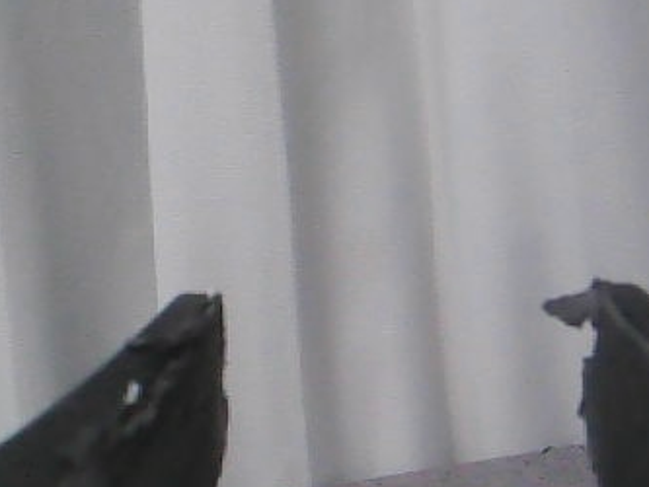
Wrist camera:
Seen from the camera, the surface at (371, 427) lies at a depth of 65.6 cm.
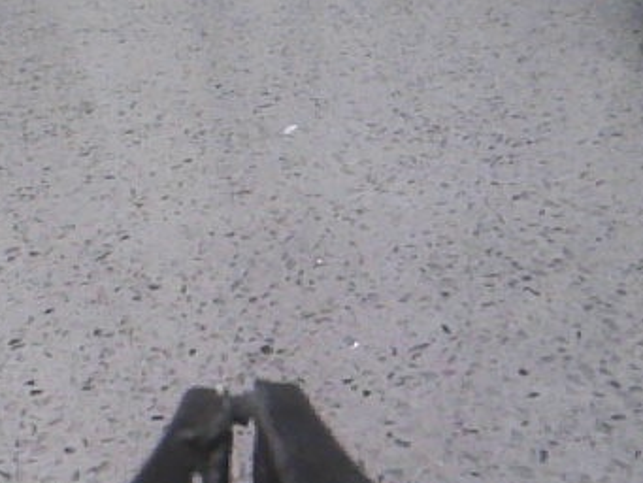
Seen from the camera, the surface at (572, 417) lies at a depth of 18.1 cm.
